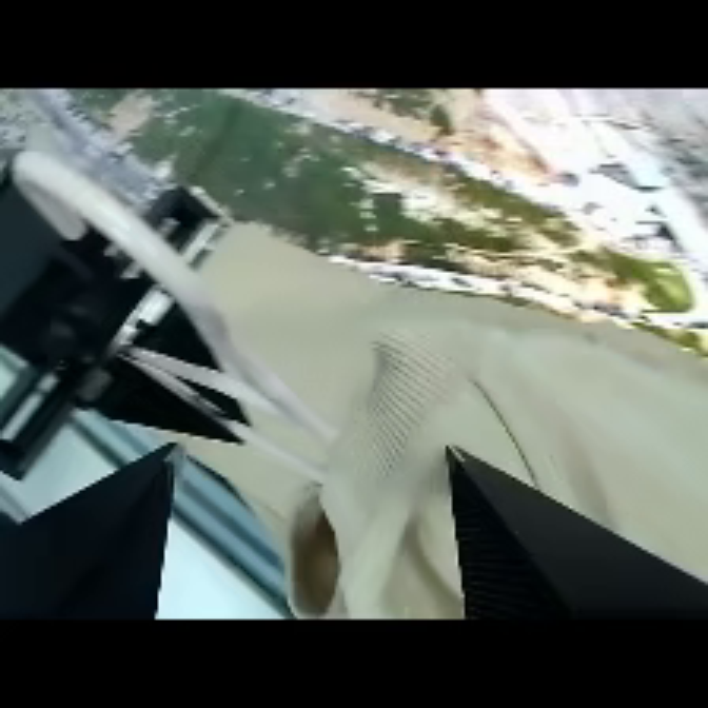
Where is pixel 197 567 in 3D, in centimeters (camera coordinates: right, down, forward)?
(-8.1, 13.1, 53.9)

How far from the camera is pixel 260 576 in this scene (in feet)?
1.689

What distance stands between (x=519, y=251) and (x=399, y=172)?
11.1cm

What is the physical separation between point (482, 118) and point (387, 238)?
10.4 centimetres

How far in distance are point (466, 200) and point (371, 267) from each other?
7.9 cm

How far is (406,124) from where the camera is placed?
0.532 metres

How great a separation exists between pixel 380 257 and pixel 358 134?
0.339 ft

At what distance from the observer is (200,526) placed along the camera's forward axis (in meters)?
0.544

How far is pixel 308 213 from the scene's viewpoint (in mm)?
555

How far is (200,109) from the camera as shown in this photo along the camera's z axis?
0.621m

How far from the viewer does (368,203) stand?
1.751 ft

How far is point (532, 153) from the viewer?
0.486 m

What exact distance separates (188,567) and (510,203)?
13.70 inches

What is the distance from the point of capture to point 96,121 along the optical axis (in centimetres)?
67.3

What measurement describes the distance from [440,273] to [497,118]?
0.114 meters

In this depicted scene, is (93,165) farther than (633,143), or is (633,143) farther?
(93,165)

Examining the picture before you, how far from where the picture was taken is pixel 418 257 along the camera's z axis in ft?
1.668

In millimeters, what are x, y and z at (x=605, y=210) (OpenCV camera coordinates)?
(189, -115, 459)

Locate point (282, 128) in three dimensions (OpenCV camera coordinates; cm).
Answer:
(-1.9, -21.2, 58.0)

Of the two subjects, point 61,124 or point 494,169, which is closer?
point 494,169
